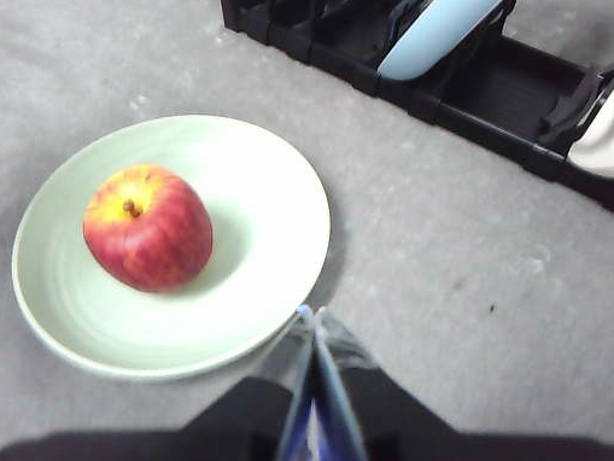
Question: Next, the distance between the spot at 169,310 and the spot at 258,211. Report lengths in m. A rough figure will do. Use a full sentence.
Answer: The distance from the spot at 169,310 to the spot at 258,211 is 0.09 m.

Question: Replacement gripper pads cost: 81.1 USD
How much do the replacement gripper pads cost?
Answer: The replacement gripper pads cost 81.1 USD.

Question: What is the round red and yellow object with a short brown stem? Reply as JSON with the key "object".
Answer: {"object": "apple"}

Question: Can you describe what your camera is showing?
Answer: A red and yellow apple sits on a pale green plate on a grey surface, with a black rack holding dishes at the top right and gripper fingers at the bottom.

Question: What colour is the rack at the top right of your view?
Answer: The rack is black.

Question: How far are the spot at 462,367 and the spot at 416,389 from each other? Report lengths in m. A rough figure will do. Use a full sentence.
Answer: The straight-line distance between the spot at 462,367 and the spot at 416,389 is 0.03 m.

